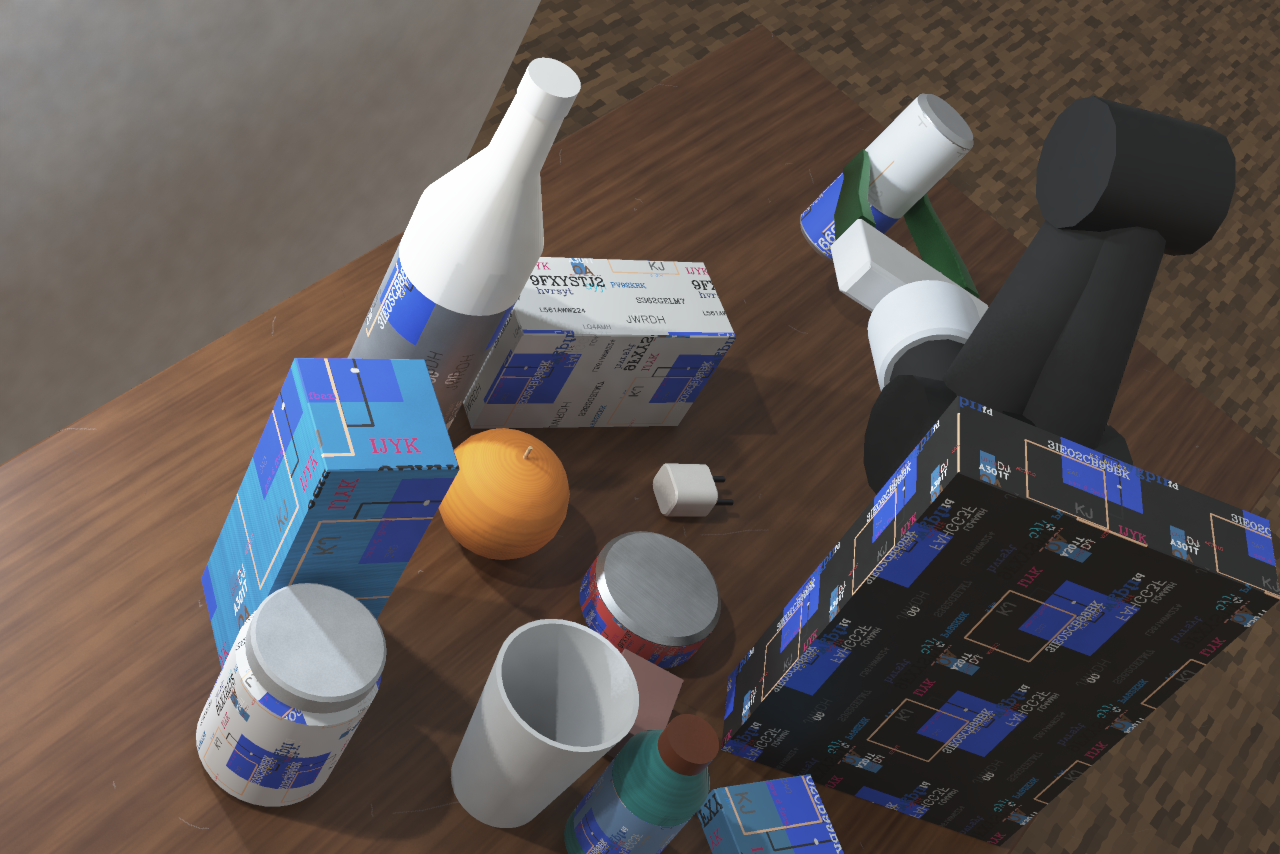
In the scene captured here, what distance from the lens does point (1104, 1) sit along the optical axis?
3.600 metres

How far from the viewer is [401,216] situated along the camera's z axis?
195.7 centimetres

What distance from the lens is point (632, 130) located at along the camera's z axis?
1529 mm

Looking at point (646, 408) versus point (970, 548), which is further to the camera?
point (646, 408)

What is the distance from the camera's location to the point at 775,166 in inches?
62.01

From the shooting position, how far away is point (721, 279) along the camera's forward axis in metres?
1.459

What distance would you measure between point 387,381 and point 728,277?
527 mm

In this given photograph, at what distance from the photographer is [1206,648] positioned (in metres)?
1.059

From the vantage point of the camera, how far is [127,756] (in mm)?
1020

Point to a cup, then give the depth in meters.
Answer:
[557,703], 1.089 meters

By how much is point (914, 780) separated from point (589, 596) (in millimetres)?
228

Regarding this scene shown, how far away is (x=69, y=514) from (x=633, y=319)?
1.217 feet

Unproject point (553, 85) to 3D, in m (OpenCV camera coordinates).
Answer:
(-0.046, -0.181, 1.024)

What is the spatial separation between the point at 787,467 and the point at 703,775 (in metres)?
0.367

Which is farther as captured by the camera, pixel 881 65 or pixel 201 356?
pixel 881 65

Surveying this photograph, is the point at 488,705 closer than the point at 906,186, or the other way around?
the point at 488,705

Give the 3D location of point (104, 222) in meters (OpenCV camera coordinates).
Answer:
(-0.405, -0.155, 1.462)

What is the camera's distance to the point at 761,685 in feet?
3.779
